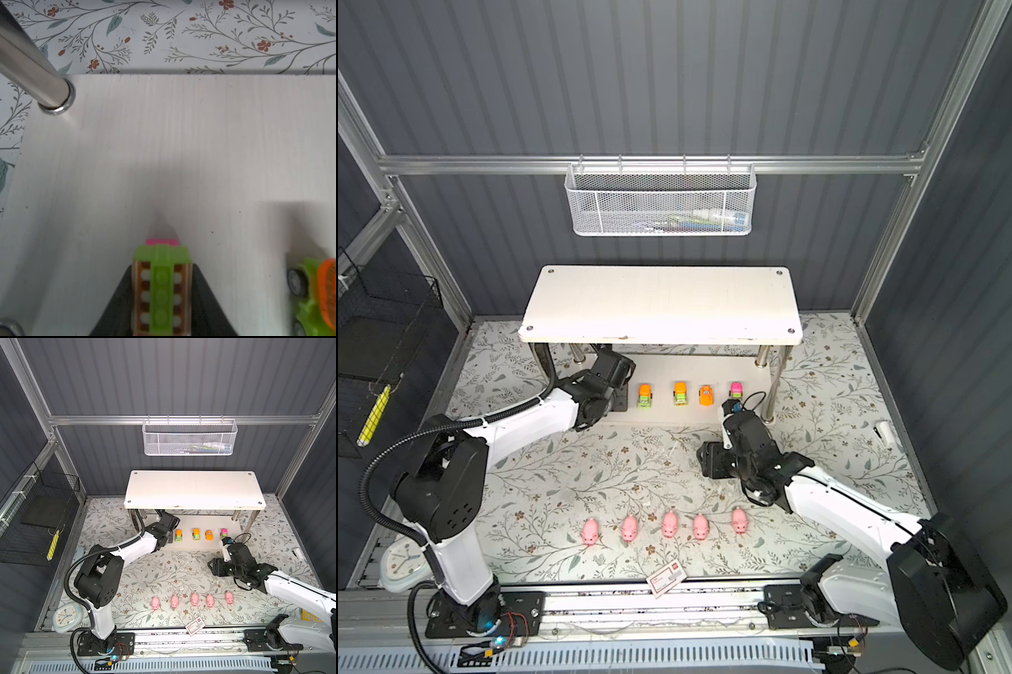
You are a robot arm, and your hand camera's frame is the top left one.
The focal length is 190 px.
Query: how far away is the lime-green-and-pink plastic toy car at (161, 290) from the camera in this shot
[1] 0.077 m [2] 0.015 m [3] 0.045 m [4] 0.026 m
Result: [1] 0.077 m
